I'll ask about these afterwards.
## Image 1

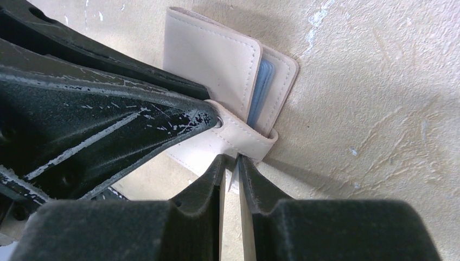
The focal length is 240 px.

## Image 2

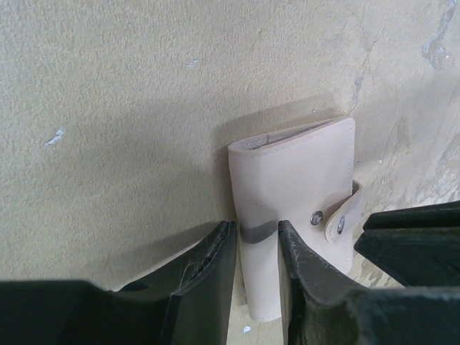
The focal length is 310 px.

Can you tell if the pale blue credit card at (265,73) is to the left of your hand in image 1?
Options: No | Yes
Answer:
No
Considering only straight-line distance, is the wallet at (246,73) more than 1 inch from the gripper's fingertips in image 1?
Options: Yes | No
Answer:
Yes
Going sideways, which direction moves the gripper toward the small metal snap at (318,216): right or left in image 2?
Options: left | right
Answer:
right
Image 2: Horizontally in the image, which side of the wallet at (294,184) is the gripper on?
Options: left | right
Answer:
left
